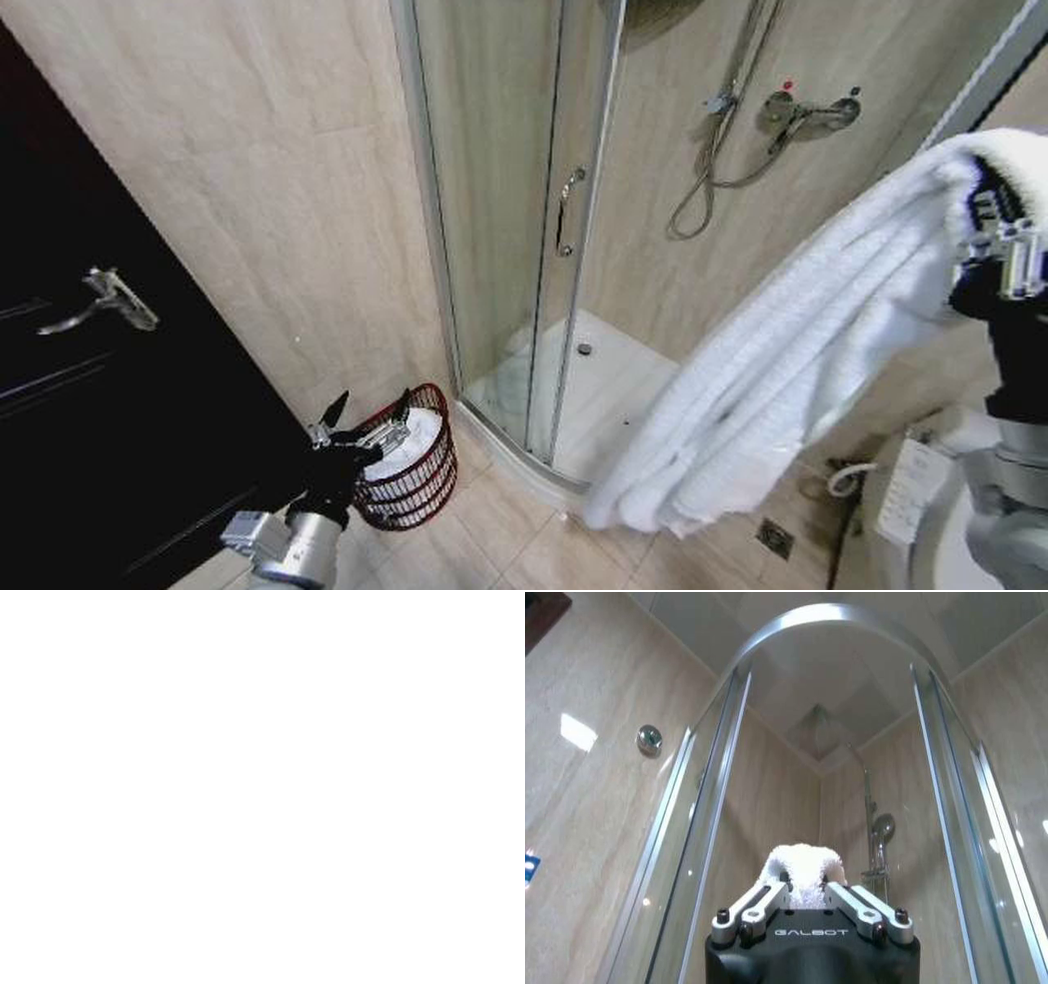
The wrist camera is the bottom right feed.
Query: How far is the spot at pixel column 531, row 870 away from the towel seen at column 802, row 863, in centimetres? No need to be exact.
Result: Roughly 91 centimetres.
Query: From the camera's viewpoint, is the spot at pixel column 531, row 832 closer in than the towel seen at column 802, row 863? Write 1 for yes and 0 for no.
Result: 0
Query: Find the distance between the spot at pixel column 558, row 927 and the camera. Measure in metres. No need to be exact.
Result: Roughly 0.73 metres.
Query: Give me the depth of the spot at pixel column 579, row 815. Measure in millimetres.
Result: Roughly 845 millimetres.
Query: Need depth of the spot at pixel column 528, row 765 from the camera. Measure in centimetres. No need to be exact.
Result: Roughly 80 centimetres.
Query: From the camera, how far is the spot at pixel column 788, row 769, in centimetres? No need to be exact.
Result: Roughly 159 centimetres.
